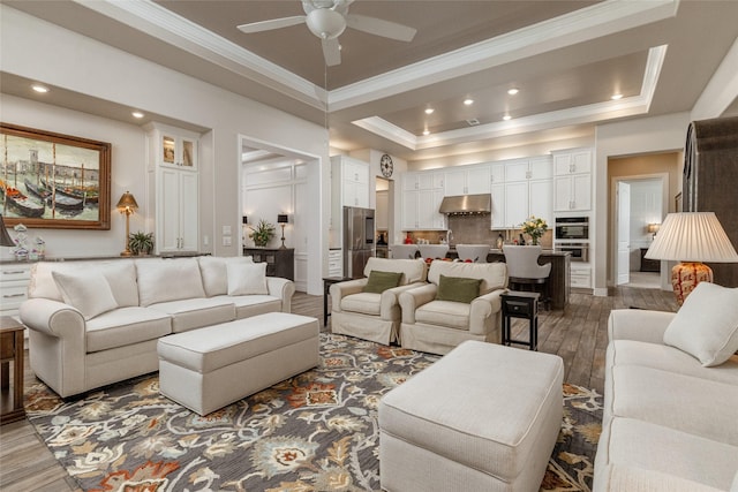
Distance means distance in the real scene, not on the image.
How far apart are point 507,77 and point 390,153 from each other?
14.3ft

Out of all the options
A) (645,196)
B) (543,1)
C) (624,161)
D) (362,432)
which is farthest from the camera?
(645,196)

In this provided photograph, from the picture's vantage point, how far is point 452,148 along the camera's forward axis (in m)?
8.30

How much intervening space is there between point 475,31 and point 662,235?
290 centimetres

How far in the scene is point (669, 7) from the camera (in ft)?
10.5

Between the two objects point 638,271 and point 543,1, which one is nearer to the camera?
point 543,1

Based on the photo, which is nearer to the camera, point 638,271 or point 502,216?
point 502,216

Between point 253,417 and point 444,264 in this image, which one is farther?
point 444,264

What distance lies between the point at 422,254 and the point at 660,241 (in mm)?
3959

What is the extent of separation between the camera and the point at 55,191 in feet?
13.1

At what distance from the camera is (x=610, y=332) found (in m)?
2.45

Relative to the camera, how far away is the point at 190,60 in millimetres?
4098

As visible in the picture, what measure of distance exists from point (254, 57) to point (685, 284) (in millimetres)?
4965

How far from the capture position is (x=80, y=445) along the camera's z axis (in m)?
1.92

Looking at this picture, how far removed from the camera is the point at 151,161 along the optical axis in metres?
4.63

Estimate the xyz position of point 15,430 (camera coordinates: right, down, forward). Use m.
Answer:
(-2.04, 1.07, 2.07)

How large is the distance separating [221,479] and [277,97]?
481 centimetres

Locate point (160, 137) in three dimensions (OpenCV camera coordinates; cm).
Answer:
(-265, -138, 456)

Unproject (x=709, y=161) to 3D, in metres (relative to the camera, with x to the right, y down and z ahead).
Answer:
(2.66, -0.66, 2.80)

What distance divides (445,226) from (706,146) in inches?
239

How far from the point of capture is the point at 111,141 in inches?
175

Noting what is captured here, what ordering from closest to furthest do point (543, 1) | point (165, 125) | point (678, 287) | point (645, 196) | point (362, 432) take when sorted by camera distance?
1. point (362, 432)
2. point (678, 287)
3. point (543, 1)
4. point (165, 125)
5. point (645, 196)

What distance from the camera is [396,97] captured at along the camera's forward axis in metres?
5.15
